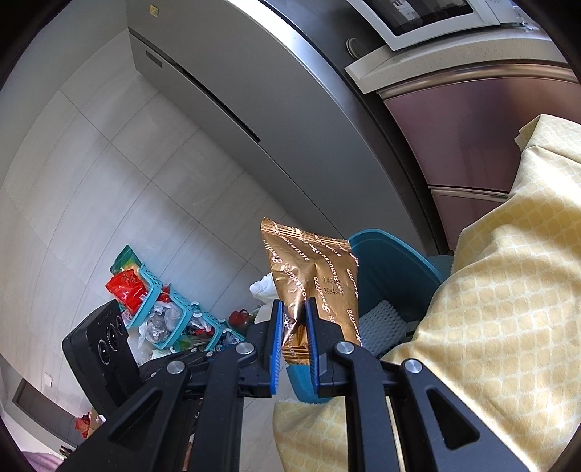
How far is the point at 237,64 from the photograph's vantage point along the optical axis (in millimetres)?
463

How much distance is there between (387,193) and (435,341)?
580 mm

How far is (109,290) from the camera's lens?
34.02 inches

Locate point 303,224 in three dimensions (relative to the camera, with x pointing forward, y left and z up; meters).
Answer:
(1.438, -0.071, 0.178)

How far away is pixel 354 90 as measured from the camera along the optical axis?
0.439m

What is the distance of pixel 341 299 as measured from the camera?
136 millimetres

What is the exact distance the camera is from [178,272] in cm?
122.6

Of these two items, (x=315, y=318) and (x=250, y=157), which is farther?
(x=250, y=157)

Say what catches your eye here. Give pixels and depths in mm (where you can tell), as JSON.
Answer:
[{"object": "gold snack wrapper", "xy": [312, 275], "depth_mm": 140}, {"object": "bin", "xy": [388, 268], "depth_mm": 293}, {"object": "tissue", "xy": [263, 287]}]

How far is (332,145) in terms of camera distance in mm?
588

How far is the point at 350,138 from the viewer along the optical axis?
1.683 feet

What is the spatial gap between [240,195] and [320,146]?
788 millimetres

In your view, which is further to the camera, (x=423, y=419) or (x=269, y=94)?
(x=269, y=94)

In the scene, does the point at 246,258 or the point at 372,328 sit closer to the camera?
the point at 372,328

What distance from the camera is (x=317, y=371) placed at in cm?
7.0

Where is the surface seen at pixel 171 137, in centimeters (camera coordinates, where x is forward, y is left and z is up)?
(103.8, 70.3, 66.3)

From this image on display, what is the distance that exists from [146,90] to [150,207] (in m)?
0.764

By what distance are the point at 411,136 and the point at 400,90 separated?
135 mm
